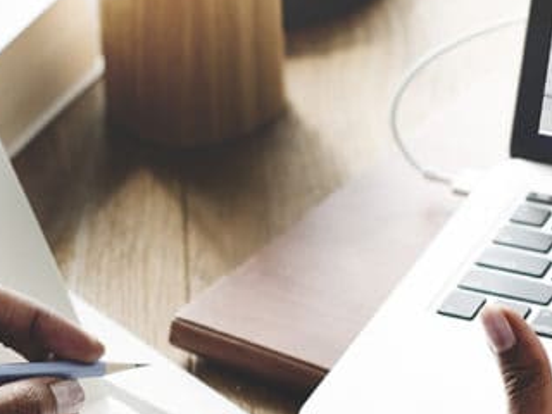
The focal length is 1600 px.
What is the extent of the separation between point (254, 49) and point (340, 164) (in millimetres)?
102

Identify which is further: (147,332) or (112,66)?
(112,66)

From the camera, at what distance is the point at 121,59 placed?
1.14 m

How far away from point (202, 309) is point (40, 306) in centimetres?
12

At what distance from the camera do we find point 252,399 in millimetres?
915

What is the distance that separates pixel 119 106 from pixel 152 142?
0.03m

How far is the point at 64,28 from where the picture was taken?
119 centimetres

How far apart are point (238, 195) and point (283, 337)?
0.20 metres

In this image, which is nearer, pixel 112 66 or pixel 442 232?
pixel 442 232

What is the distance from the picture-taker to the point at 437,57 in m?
1.25

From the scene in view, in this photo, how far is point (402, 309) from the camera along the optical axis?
90 cm

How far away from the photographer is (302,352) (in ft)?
2.97

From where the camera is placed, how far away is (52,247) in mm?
1055

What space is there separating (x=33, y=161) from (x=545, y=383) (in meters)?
0.50

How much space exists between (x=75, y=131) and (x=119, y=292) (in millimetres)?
206

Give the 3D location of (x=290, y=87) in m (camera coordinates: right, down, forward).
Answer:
(0.01, -0.09, 1.23)

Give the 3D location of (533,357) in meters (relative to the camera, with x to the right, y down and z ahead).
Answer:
(0.12, 0.07, 0.76)

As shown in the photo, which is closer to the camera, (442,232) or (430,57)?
(442,232)

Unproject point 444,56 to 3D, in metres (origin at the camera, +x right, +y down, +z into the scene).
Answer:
(0.13, -0.12, 1.25)

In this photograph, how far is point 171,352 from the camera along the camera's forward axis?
95cm

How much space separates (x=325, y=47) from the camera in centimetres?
128
